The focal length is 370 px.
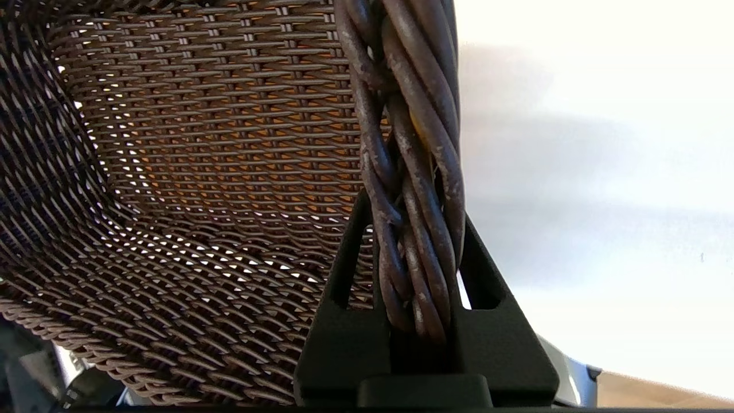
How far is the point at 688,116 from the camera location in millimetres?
247

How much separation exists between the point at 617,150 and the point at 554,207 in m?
0.06

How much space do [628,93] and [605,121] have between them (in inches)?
0.93

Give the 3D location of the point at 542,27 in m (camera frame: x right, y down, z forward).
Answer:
(0.158, -0.145, 0.266)

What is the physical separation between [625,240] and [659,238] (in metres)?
0.02

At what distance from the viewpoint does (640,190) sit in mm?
268

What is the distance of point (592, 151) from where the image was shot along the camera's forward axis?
0.900ft

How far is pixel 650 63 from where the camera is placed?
0.815ft

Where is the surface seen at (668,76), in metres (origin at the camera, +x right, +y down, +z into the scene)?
(0.237, -0.101, 0.247)

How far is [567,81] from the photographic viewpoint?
0.27 meters

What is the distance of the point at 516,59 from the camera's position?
27.7 centimetres

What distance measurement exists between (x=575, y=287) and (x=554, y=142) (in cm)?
12.5

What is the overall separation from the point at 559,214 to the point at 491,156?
0.240 feet

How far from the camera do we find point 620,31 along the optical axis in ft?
0.82

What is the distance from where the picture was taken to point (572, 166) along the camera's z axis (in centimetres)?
28.3

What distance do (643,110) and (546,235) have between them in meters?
0.12

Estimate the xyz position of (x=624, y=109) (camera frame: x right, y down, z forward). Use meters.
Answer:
(0.216, -0.082, 0.260)

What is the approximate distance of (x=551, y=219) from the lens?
0.30 metres
